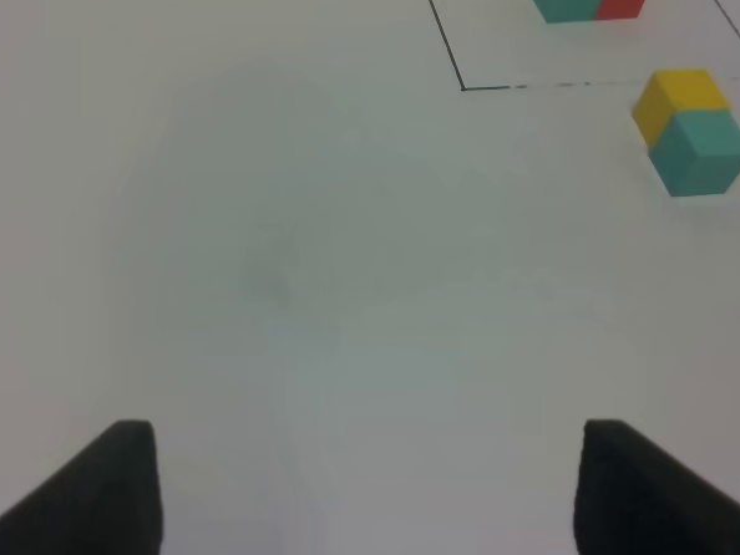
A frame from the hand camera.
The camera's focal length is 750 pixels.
> How far do I shift left or right to line up with the teal cube located at (698, 157)? No need to be exact.
0.20 meters to the right
> With respect to the gripper, is the yellow block located at (673, 91) located on the left or on the right?
right
> How far must I push the gripper forward so the fingertips line up with the teal cube located at (698, 157)? No need to be exact.
approx. 0.34 meters
